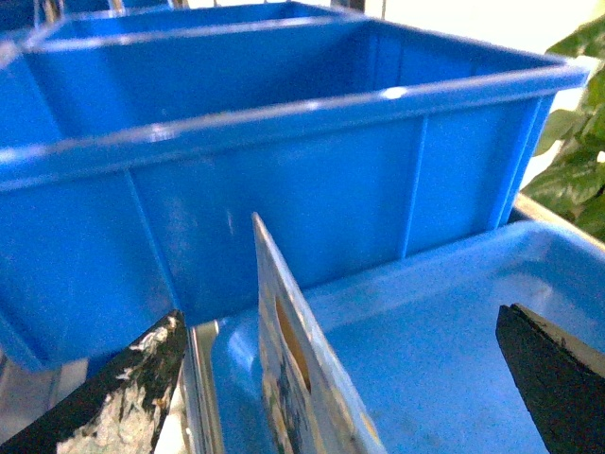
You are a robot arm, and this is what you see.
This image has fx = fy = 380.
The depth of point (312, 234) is 28.0 cm.
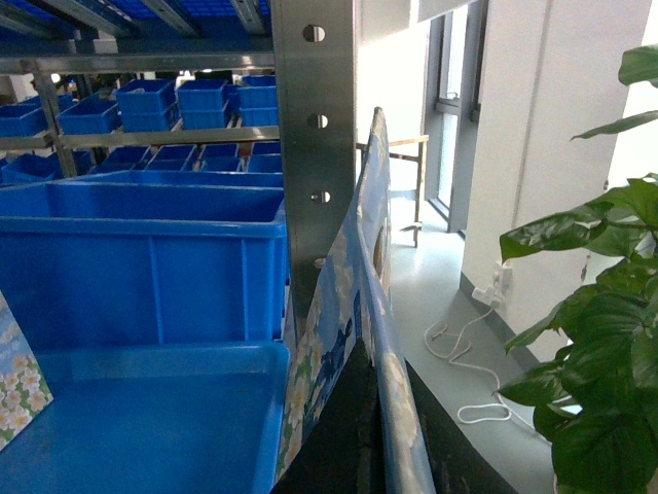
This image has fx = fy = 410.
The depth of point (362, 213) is 12.9 cm.
